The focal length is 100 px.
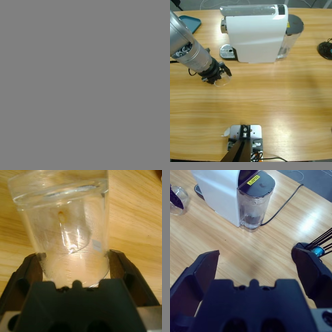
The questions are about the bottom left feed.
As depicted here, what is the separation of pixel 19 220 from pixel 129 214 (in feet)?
0.428

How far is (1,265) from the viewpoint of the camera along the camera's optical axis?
0.128 m

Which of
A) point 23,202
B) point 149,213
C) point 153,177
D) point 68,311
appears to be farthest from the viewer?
point 149,213

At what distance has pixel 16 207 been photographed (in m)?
0.098

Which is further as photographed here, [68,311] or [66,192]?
[66,192]

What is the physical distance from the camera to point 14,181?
0.086 meters

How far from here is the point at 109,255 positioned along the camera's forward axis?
0.108 m

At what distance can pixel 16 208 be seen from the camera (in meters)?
0.098

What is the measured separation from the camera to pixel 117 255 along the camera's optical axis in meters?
0.097

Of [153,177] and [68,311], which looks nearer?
[68,311]

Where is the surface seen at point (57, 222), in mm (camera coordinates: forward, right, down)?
(105, -25, -30)

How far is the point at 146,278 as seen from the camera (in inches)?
9.20

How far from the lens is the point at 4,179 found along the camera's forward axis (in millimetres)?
85

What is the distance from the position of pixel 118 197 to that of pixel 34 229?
0.100 metres

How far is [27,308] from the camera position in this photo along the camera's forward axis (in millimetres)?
43

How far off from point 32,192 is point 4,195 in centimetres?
2.8

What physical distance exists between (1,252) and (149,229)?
0.677ft

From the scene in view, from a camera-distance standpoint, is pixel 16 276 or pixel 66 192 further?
pixel 66 192

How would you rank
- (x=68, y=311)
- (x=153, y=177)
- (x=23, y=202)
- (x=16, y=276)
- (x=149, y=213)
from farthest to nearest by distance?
(x=149, y=213)
(x=153, y=177)
(x=23, y=202)
(x=16, y=276)
(x=68, y=311)

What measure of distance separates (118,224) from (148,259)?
0.356ft

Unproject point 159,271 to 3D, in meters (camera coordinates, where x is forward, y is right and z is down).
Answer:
(0.230, 0.174, 0.046)

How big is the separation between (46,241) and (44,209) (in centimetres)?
3.2

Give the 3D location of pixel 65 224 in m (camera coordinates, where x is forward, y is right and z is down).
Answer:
(0.108, -0.016, -0.028)
